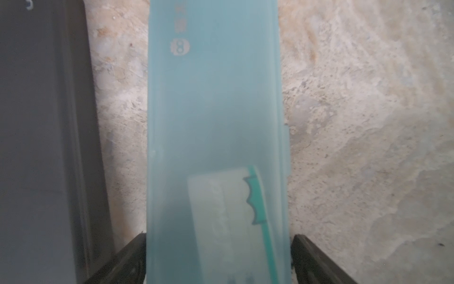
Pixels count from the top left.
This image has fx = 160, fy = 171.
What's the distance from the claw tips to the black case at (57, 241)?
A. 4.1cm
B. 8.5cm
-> B
